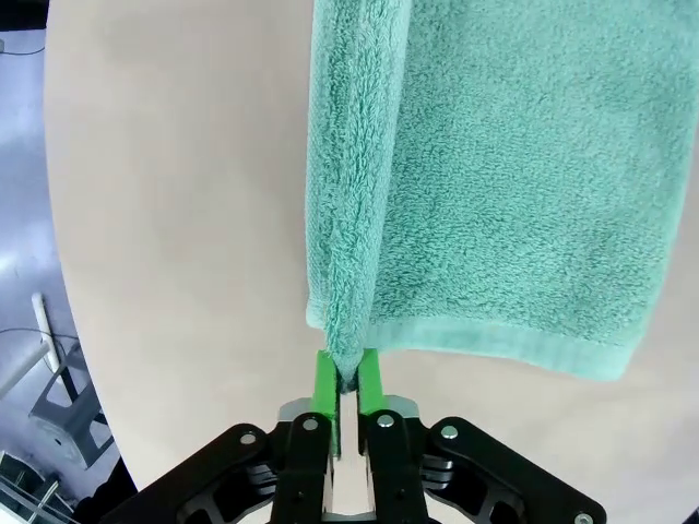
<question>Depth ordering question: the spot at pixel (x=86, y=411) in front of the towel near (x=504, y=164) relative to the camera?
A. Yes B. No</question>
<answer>B. No</answer>
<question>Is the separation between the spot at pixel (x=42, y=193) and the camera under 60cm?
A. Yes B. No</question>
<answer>B. No</answer>
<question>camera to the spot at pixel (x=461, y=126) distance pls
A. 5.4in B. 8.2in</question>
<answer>A. 5.4in</answer>
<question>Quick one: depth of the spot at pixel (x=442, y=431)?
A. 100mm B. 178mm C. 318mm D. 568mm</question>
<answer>A. 100mm</answer>
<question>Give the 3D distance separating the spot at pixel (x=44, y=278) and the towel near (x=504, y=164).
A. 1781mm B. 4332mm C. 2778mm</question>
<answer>A. 1781mm</answer>
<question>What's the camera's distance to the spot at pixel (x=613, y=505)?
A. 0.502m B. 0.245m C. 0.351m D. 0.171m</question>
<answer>B. 0.245m</answer>
